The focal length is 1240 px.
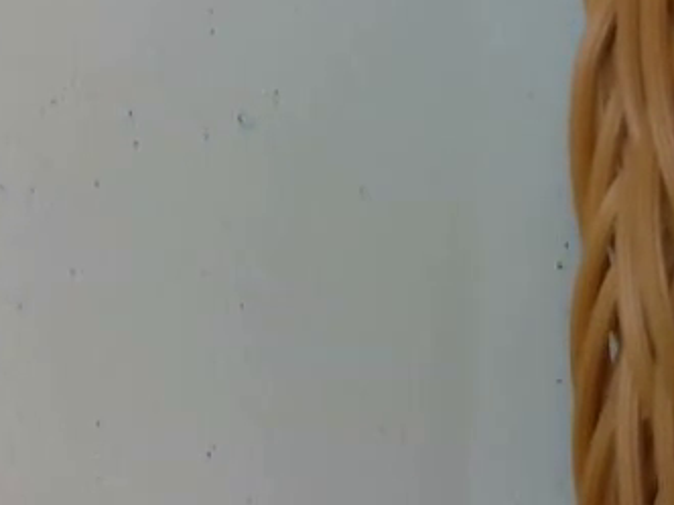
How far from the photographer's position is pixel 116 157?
238 mm

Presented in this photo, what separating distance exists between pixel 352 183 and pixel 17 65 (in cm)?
6.9

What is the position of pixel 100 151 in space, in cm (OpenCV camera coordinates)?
(-4.4, -1.9, 23.6)

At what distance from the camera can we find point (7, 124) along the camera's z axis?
22.7cm

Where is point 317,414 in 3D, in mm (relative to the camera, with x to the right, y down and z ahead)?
(-4, 33, 254)

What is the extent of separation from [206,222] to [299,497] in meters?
0.059

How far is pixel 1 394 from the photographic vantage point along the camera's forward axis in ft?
0.731

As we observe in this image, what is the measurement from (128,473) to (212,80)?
78mm

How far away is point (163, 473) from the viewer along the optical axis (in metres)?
0.238

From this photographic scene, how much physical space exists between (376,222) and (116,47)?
2.45 inches

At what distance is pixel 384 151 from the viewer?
262mm

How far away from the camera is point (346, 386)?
0.841 ft

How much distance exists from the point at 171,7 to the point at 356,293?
0.067 m

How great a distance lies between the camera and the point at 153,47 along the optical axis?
244 mm

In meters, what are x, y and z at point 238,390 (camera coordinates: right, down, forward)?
(-0.020, 0.027, 0.247)

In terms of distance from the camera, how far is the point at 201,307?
0.802 ft

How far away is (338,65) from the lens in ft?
0.860

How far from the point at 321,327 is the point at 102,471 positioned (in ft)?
0.175
